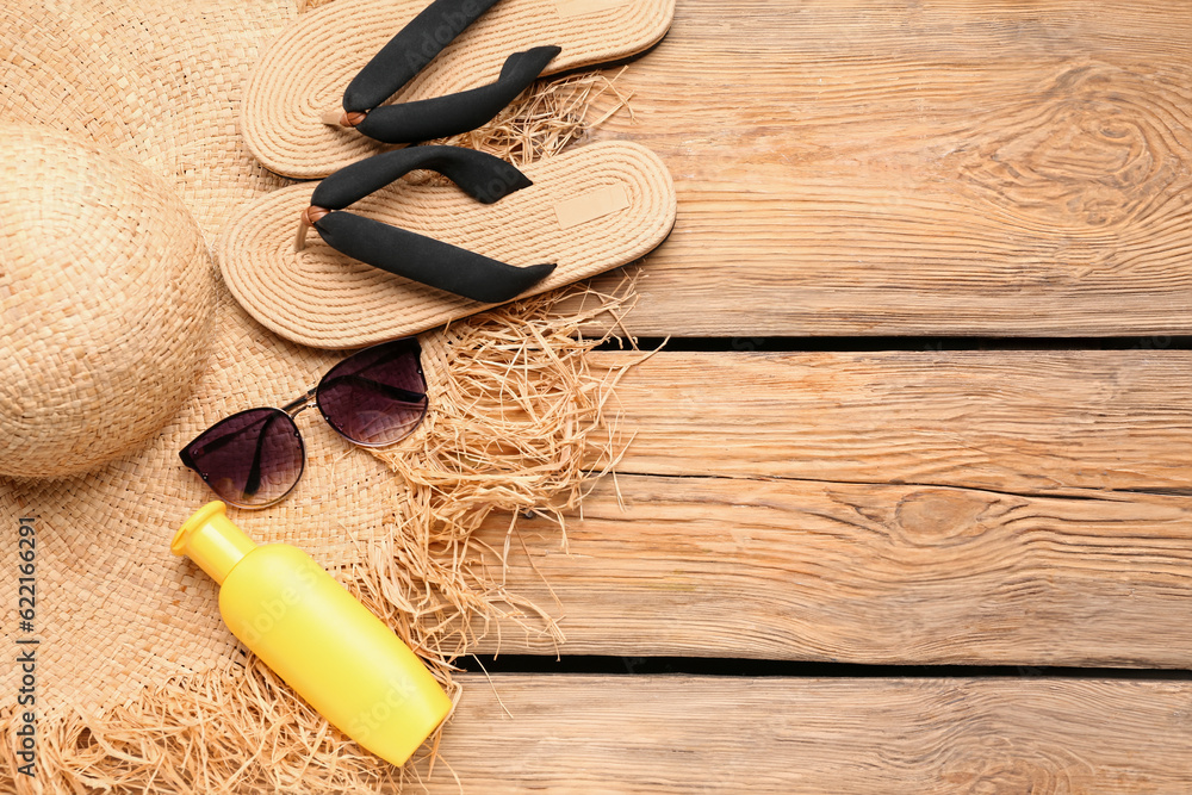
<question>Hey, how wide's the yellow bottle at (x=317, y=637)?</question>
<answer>About 5.7 cm, judging by the image.</answer>
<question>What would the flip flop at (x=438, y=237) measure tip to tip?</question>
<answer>My estimate is 25.8 cm.</answer>
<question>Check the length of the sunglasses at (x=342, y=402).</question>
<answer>About 13.7 cm, I think.</answer>
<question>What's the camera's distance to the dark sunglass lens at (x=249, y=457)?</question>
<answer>The depth is 51.5 cm.</answer>
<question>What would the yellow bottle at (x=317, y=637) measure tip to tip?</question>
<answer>Looks like 17.3 cm.</answer>
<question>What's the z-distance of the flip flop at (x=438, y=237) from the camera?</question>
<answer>Approximately 52.7 cm.</answer>
